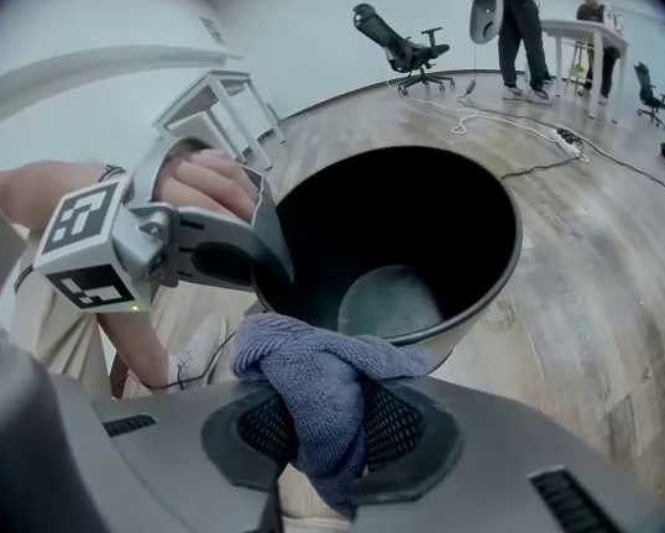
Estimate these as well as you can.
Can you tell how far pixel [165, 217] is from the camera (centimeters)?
Maybe 8.9 cm.

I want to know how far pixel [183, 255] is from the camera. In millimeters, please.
Around 124 mm.

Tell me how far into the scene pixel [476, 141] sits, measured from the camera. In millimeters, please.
Pixel [476, 141] sits about 580 mm away.

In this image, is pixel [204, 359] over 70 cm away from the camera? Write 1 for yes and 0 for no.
0

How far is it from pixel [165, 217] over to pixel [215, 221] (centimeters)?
Estimated: 3.2 cm.

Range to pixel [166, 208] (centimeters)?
Looks like 8.8 cm.

